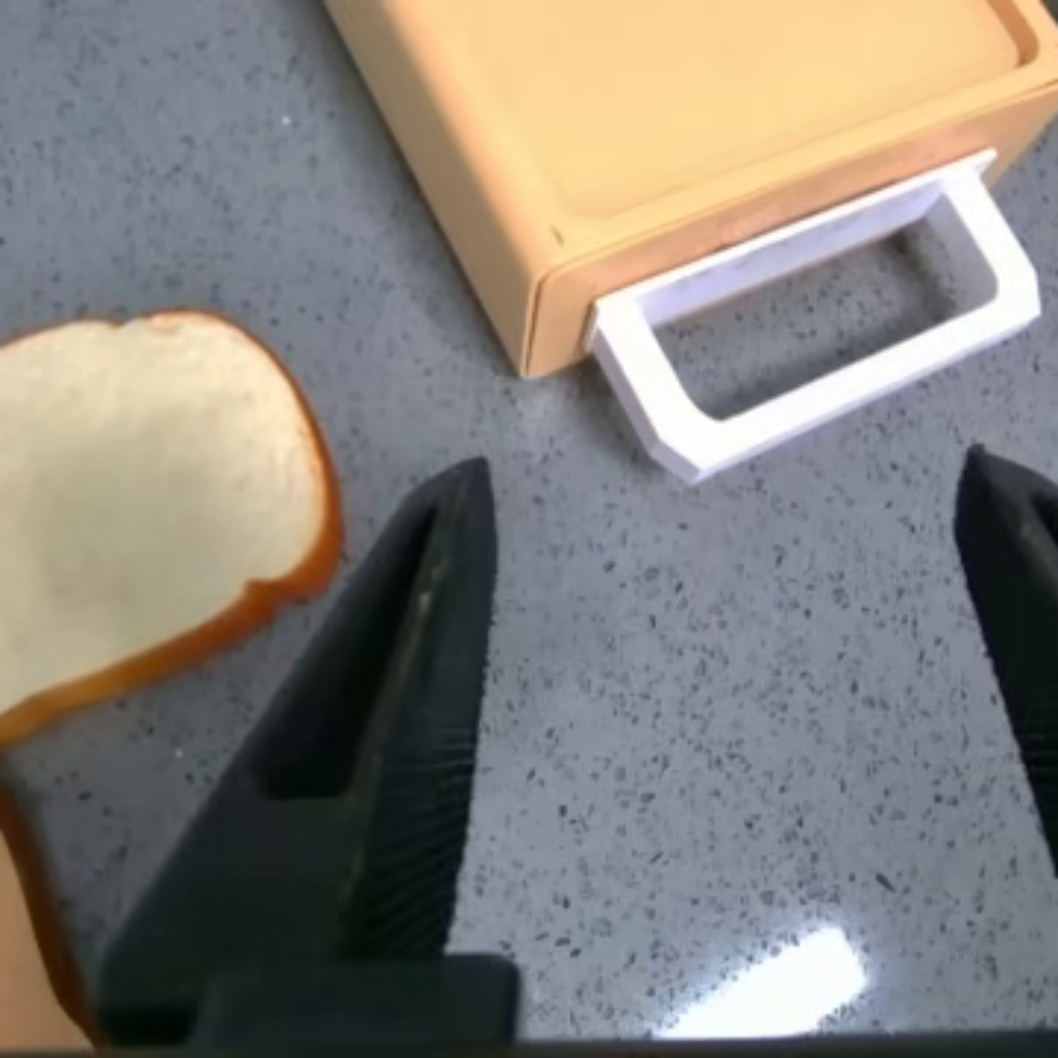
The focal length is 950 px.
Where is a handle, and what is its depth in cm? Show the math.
Pixel: (697, 442)
Opposite edges: (783, 227), (853, 411)
Apparent size = √((853 - 783)² + (411 - 227)²) = 197 px
Actual size ≈ 6.0 cm
Distance = focal length × actual size / apparent size = 950 × 6.0 / 197 = 28.9 cm
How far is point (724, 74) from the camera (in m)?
0.278
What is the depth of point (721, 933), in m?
0.283
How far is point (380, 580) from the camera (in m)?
0.102
